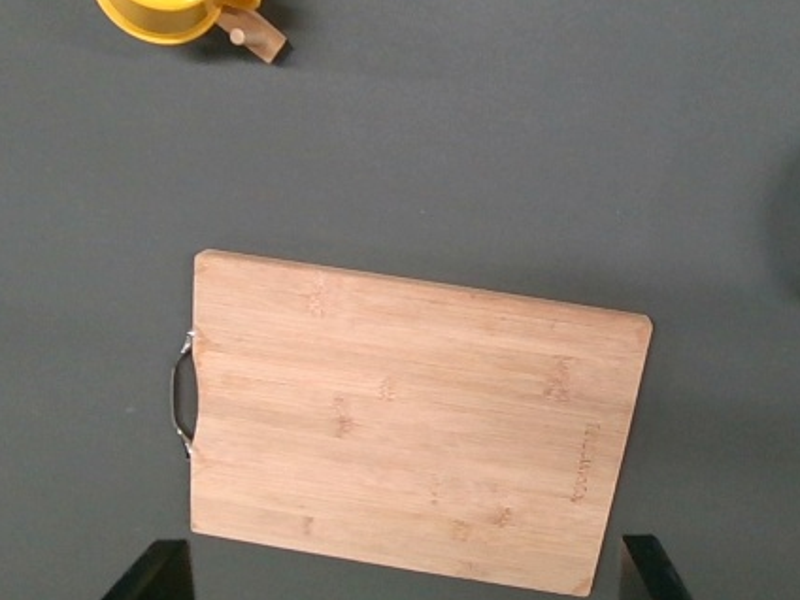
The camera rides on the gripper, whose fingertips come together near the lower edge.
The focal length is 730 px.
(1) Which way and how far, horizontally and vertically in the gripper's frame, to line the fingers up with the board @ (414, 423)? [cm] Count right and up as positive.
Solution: [-2.1, -5.9]
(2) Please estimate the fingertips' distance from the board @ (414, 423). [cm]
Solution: 39.1
